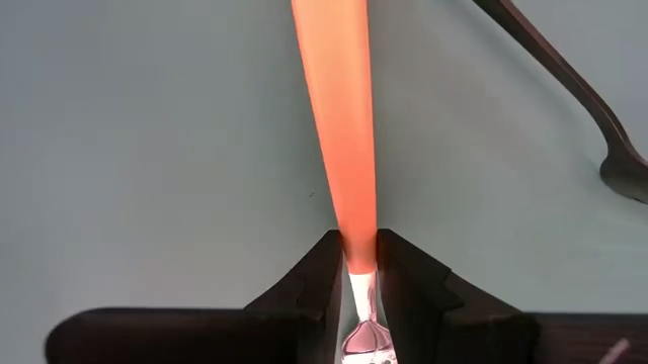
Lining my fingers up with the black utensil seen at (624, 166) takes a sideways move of 91 millimetres right.
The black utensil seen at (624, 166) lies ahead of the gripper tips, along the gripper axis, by 10 millimetres.
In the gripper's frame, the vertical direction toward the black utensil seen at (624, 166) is up.
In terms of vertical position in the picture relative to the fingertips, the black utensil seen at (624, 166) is further up.
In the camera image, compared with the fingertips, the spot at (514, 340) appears lower.
